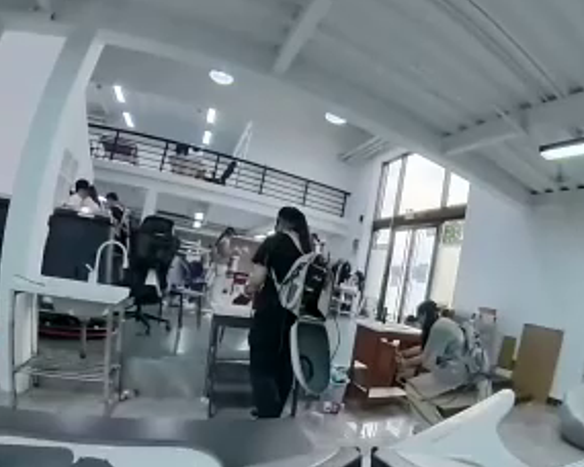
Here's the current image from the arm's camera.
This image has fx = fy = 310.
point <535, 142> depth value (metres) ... 2.520
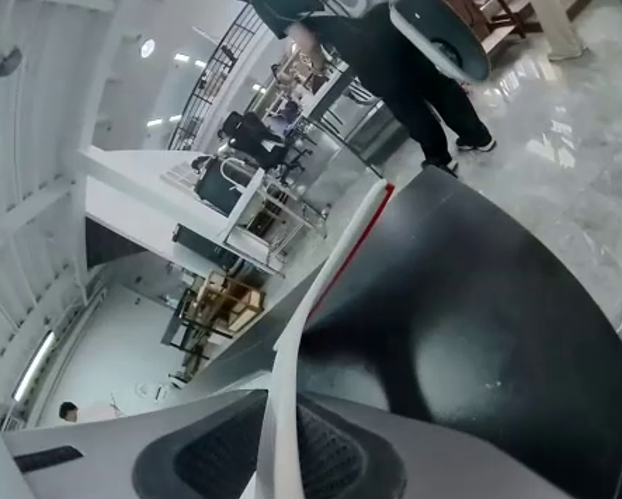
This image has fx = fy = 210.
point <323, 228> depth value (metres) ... 2.049
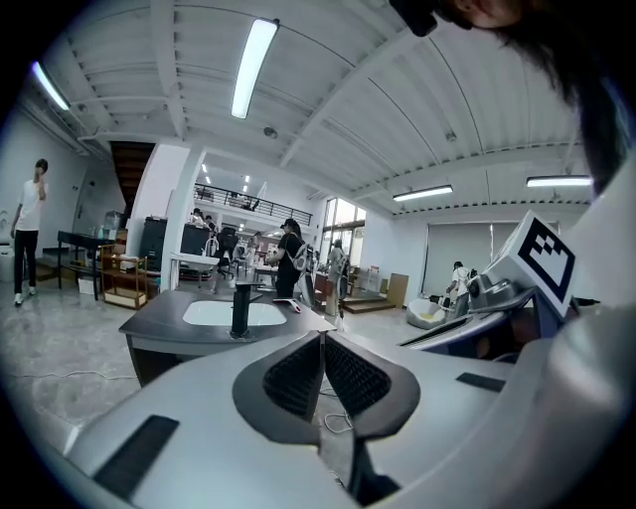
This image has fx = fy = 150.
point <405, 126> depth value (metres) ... 1.391
